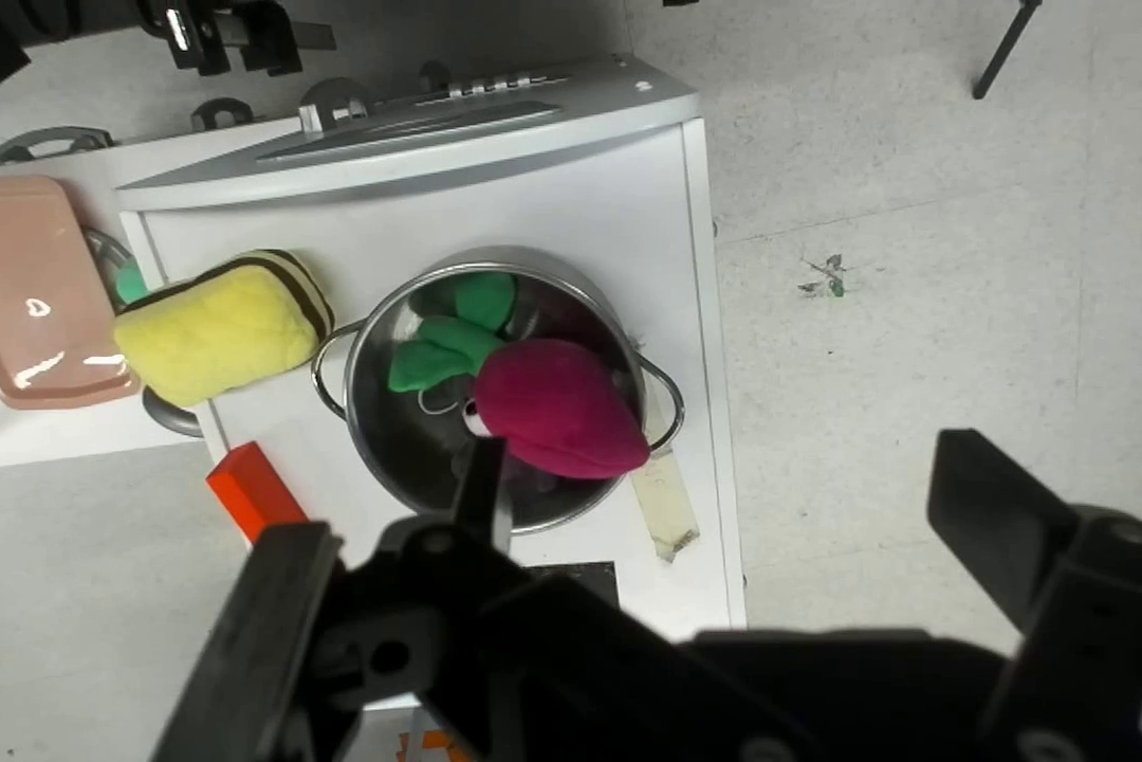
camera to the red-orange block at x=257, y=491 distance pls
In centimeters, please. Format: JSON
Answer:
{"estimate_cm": 37.2}
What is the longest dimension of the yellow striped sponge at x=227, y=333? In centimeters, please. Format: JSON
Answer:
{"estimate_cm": 8.3}
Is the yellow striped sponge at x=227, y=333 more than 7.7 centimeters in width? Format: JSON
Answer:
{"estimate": false}
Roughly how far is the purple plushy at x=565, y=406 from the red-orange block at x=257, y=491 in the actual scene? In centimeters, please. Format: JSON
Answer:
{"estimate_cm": 17.5}
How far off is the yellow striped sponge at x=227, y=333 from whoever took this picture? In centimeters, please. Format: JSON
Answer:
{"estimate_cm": 30.8}
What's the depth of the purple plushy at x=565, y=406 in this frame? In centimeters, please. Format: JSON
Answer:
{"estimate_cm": 29.2}
